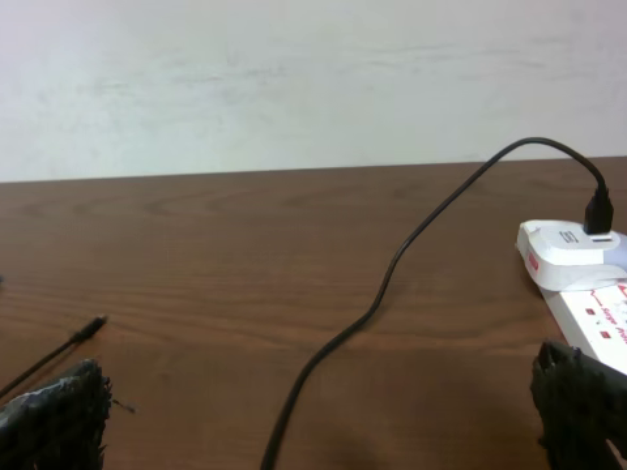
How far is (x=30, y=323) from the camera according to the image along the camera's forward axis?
0.38m

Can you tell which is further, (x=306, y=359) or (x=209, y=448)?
(x=306, y=359)

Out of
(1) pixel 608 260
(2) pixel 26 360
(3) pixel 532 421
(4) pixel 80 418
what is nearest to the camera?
(4) pixel 80 418

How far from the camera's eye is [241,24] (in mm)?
531

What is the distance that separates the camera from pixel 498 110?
1.808 ft

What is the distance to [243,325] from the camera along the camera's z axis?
0.35 m

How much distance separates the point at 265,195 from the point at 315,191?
0.215 ft

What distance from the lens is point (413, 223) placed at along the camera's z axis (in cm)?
46.1

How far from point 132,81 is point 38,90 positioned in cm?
15.4

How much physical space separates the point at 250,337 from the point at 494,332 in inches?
7.38

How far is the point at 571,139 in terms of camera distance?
559mm

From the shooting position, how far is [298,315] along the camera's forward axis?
355mm

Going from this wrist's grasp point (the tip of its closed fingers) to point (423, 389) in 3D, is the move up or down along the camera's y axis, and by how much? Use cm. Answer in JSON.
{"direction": "down", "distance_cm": 6.8}

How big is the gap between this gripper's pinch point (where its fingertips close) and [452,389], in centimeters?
21.7

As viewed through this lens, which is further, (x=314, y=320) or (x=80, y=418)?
(x=314, y=320)

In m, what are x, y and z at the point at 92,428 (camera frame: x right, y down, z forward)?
(-0.047, 0.041, 0.088)

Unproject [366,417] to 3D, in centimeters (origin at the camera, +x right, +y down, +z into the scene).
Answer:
(3.3, 11.5, 26.8)

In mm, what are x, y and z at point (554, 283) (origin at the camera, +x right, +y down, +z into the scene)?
(178, 36, 315)

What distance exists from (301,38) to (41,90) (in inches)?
15.52

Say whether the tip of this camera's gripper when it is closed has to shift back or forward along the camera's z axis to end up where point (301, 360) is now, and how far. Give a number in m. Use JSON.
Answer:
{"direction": "forward", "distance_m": 0.218}

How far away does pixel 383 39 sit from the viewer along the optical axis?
0.52 metres

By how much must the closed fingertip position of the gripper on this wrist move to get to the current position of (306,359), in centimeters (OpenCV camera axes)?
(-0.4, 5.8, 21.9)

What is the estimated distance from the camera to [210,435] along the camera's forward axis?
0.877 ft

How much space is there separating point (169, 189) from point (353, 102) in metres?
0.29

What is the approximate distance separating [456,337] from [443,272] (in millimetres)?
82

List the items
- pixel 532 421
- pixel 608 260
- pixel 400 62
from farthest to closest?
pixel 400 62, pixel 608 260, pixel 532 421

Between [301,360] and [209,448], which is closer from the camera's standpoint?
[209,448]
